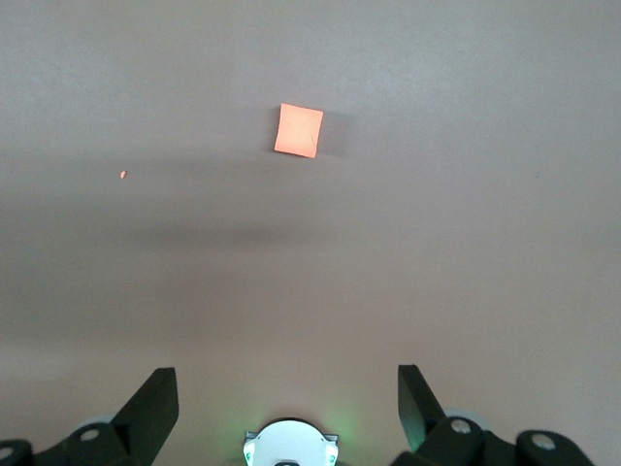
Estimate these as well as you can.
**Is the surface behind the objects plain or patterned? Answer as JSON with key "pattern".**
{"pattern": "plain"}

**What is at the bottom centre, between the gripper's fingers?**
It is a white, dome-shaped part with a greenish glow at its sides.

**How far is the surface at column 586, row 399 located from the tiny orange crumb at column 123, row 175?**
About 36.4 inches

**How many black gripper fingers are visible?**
Two black fingers

